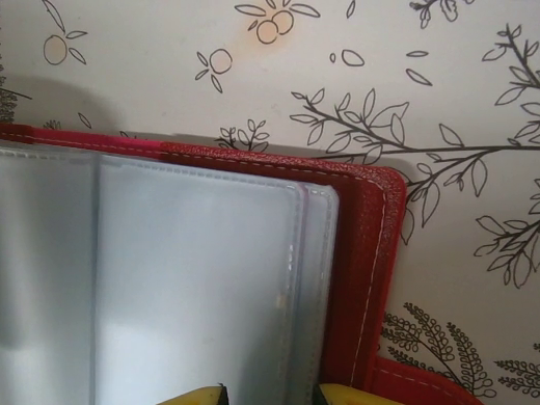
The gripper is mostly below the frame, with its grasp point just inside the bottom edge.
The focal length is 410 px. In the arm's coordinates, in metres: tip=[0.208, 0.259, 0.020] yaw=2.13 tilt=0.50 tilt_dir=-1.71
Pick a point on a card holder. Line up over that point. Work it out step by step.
Card holder: at (133, 282)
Where the gripper would land: (276, 398)
Gap right in the picture ≈ -0.038 m
Gap up in the picture ≈ 0.025 m
Picture right, in the arm's axes = (cos(yaw), sin(yaw)) = (cos(2.13), sin(2.13)) = (-0.531, 0.848)
Picture up, in the arm's axes = (-sin(yaw), cos(yaw)) = (-0.848, -0.531)
Move = gap right * picture right + gap up * picture up = -0.038 * (-0.531, 0.848) + 0.025 * (-0.848, -0.531) = (-0.001, -0.045) m
Goal = tip + move = (0.208, 0.259) + (-0.001, -0.045) = (0.207, 0.214) m
Distance to move = sqrt((-0.001)^2 + (-0.045)^2) = 0.045 m
Lined up before moving (within 0.02 m)? 0.045 >= 0.02, so no
